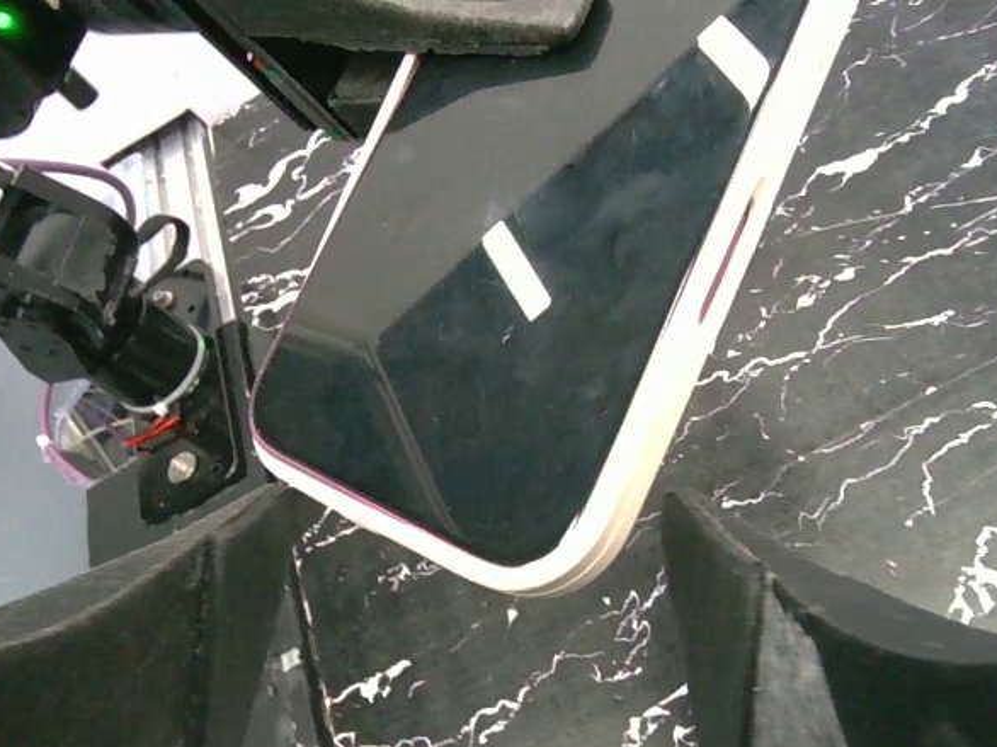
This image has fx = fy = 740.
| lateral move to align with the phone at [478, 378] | Right by 0.3 cm |
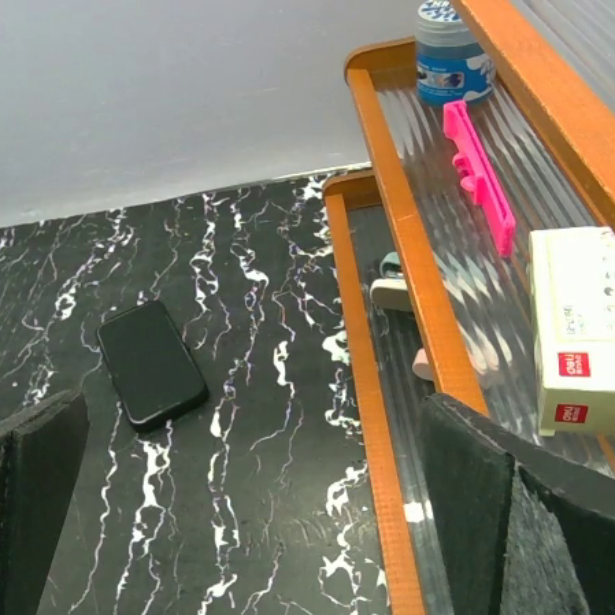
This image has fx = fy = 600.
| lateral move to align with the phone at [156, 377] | Left by 10.2 cm |
